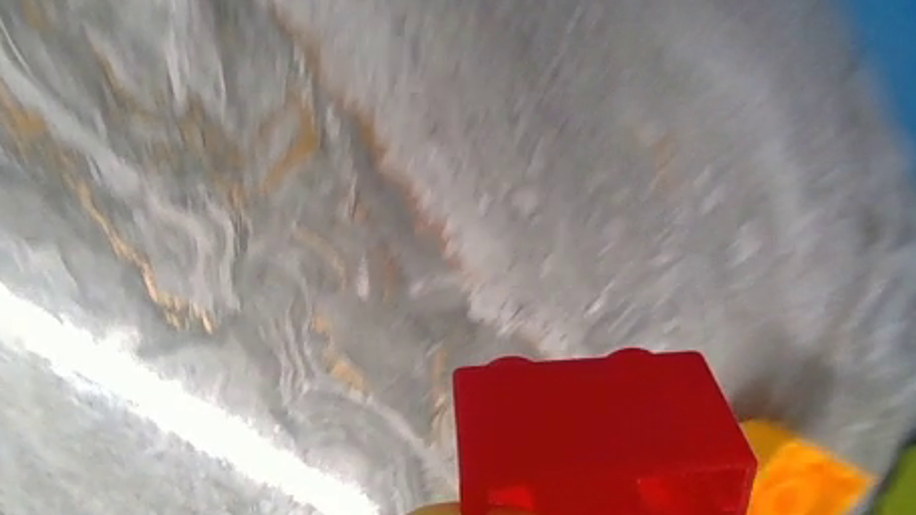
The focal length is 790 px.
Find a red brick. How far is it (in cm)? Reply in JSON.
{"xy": [606, 461], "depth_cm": 9.1}
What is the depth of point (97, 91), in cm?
14.3
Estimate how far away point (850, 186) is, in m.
0.187
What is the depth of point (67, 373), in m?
0.163
